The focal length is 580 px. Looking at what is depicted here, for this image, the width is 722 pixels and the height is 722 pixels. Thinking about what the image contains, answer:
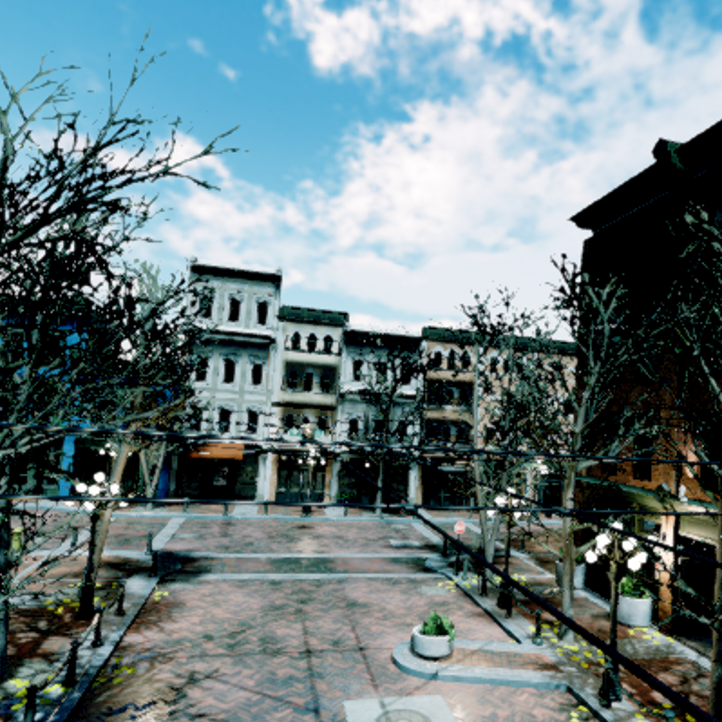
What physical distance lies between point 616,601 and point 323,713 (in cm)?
639

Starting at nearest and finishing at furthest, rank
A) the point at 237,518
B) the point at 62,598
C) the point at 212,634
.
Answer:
the point at 212,634, the point at 62,598, the point at 237,518

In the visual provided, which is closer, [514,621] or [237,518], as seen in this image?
[514,621]

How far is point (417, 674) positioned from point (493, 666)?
6.10 feet

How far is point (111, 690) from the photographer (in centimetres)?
1203

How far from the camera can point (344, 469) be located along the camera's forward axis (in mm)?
36759

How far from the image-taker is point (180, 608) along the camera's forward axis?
55.6 feet

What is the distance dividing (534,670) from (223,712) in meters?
6.86

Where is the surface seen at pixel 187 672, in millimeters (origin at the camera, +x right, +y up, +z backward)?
(-3675, -6796, -12875)

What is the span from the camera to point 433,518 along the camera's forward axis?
33163 mm

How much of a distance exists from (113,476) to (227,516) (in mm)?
13940

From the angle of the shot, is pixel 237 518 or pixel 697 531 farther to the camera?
pixel 237 518

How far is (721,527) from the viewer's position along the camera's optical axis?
31.3 ft

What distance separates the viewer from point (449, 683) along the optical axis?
12.4m

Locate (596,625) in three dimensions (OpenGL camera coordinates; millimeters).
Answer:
(6936, -7796, -15927)

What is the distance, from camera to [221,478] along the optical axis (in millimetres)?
37209

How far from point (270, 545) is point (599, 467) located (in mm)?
14201

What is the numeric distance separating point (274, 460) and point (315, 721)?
2564 cm

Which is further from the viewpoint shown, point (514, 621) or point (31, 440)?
point (514, 621)

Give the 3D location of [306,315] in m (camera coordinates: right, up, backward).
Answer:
(-3.16, 2.71, -37.42)

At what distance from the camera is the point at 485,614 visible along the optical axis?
17.0 metres

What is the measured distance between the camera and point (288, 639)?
48.6 ft

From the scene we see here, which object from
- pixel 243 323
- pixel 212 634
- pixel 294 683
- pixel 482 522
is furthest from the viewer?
pixel 243 323
